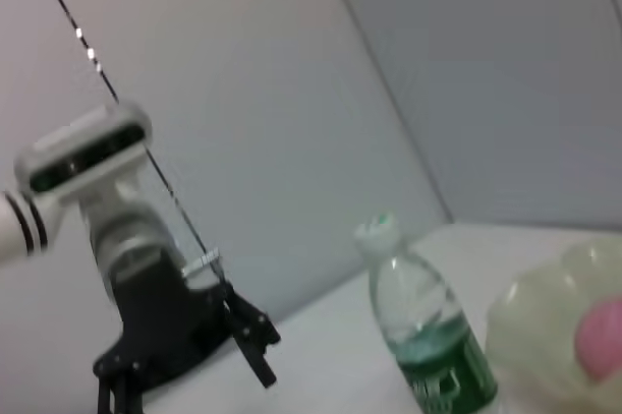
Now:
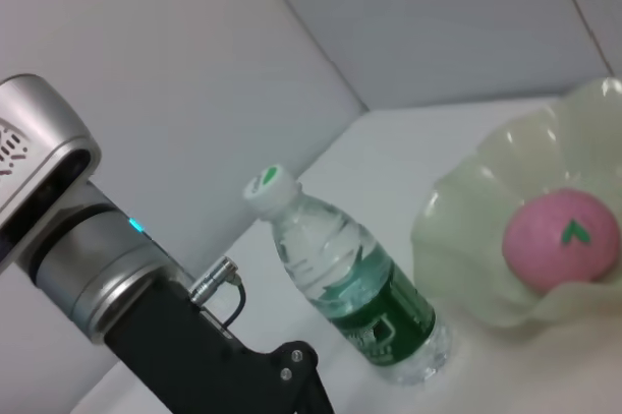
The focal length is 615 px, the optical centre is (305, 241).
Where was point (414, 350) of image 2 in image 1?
[473, 412]
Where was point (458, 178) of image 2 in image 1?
[538, 277]
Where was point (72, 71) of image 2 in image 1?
[206, 127]
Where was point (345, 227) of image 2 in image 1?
[436, 285]
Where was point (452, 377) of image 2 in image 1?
out of view
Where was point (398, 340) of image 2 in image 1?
[460, 397]
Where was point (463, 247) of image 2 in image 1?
[533, 337]
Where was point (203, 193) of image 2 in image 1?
[286, 258]
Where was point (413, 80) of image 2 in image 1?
[504, 199]
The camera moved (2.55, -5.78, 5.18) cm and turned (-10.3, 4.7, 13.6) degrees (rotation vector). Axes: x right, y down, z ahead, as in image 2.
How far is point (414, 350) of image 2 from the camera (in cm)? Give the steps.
Match in image 1: (473, 412)
Lens distortion: small
Without the rotation = (473, 412) rotated by (10.3, -4.7, -13.6) degrees = (437, 260)
Disparity in y = 260 - 350 = -90 px
Pixels from centre = 260 - 241 = 19 px
Depth = (focal length * move down - pixels from centre * move ahead) / disparity = (615 * (-5.78) - 19 * 5.18) / (-90) = (-3554.7 - 98.42) / (-90) = -3653.12 / (-90) = 40.6 cm
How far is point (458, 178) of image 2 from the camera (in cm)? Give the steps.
Match in image 1: (538, 277)
Lens distortion: small
Without the rotation = (538, 277) rotated by (10.3, -4.7, -13.6) degrees = (474, 118)
Disparity in y = 118 - 178 = -60 px
Pixels from centre = 118 - 241 = -123 px
Depth = (focal length * move down - pixels from centre * move ahead) / disparity = (615 * (-5.78) - (-123) * 5.18) / (-60) = (-3554.7 - (-637.14)) / (-60) = -2917.56 / (-60) = 48.6 cm
